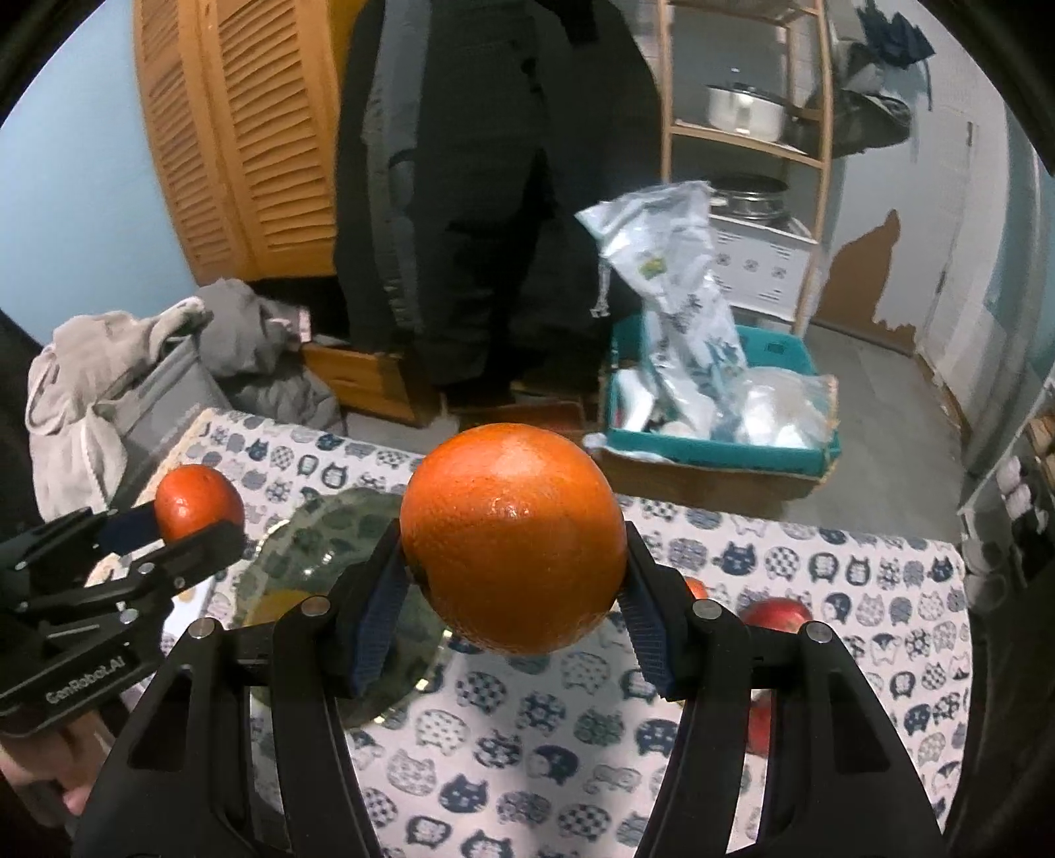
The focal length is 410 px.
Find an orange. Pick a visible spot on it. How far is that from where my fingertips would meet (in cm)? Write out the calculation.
Where the fingertips would meet: pixel (513, 539), depth: about 12.9 cm
Orange: pixel (511, 519), depth: about 8.2 cm
Forward = object depth - fingertip depth = 8.2 - 12.9 = -4.7 cm
Right of the fingertips: about -0.1 cm
Down from the fingertips: about -1.8 cm
Total distance = sqrt(forward^2 + right^2 + down^2) = sqrt((-4.7)^2 + (-0.1)^2 + (-1.8)^2) = 5.0 cm
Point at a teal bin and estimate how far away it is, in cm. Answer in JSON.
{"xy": [763, 346], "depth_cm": 61.7}
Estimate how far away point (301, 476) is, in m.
0.469
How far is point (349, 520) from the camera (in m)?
0.428
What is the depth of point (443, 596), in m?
0.088
